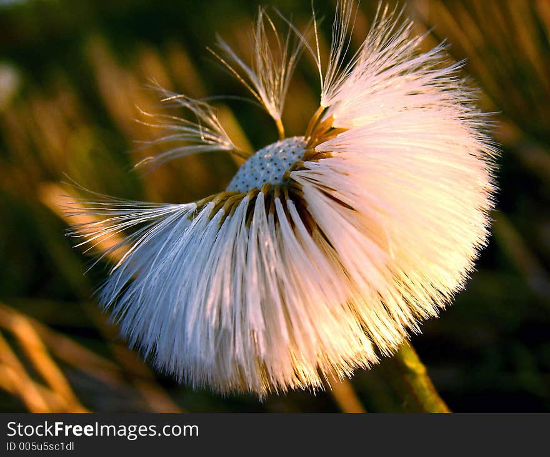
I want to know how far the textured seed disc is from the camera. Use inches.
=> 2.2
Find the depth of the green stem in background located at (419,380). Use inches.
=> 2.2
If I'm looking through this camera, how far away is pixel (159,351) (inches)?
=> 2.1
